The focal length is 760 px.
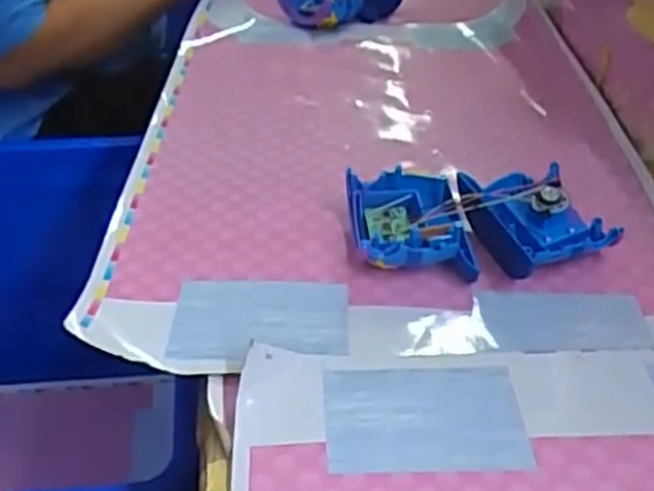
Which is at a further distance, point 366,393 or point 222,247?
point 222,247

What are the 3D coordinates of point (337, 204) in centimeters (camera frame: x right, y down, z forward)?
(0.8, -3.1, 56.5)

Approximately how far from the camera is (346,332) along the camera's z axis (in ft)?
1.55

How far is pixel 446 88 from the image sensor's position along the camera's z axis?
76.5 cm

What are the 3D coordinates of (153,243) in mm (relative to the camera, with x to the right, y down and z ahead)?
(-121, -1, 532)

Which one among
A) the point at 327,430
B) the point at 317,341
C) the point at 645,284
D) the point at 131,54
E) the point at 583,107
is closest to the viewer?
the point at 327,430

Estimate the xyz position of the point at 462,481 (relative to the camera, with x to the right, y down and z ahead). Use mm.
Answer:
(69, 120, 389)

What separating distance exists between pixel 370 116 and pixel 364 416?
348mm

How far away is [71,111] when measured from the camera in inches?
37.25

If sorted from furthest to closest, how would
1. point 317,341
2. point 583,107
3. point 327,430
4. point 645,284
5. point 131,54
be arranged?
point 131,54
point 583,107
point 645,284
point 317,341
point 327,430

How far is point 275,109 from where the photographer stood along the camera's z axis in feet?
2.26

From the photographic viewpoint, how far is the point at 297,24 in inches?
34.15

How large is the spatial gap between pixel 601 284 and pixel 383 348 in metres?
0.17

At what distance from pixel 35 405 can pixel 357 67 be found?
61.6cm

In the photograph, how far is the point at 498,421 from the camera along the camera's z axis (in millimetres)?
418

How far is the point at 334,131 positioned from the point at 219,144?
105mm

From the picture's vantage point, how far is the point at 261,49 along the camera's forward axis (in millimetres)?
786

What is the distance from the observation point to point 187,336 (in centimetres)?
46.4

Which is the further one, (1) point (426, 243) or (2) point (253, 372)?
(1) point (426, 243)

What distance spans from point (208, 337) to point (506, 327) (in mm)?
188

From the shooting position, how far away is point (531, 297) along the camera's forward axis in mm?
506

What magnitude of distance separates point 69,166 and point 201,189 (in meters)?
0.34

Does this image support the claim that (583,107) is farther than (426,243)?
Yes
